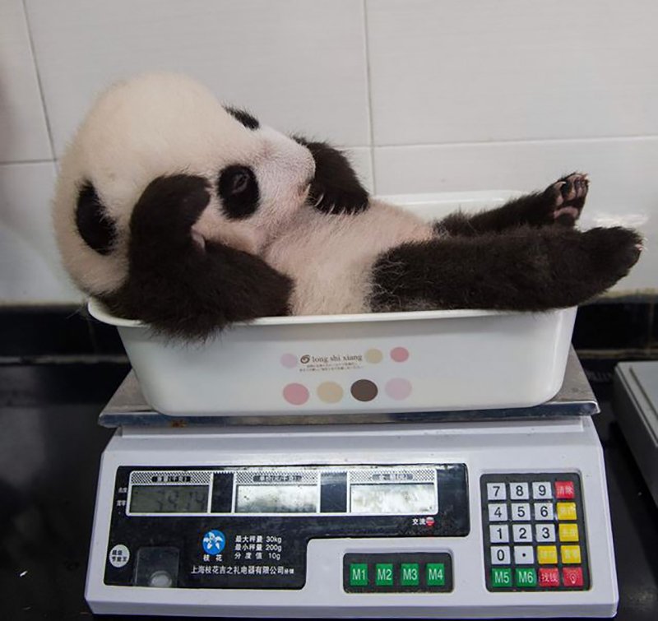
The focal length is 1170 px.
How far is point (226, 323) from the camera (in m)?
0.737
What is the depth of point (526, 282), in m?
0.735
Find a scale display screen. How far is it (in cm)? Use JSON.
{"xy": [276, 521], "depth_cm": 77.9}
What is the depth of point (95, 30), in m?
1.023
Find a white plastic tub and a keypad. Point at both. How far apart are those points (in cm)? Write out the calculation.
White plastic tub: at (359, 356), depth ~ 75.6 cm
Keypad: at (534, 532), depth ~ 76.1 cm
Difference across the image ~ 16.2 cm
Depth difference = 76.1 - 75.6 = 0.5 cm
Total distance = sqrt(difference across the image**2 + depth difference**2) = sqrt(16.2**2 + 0.5**2) = 16.2 cm
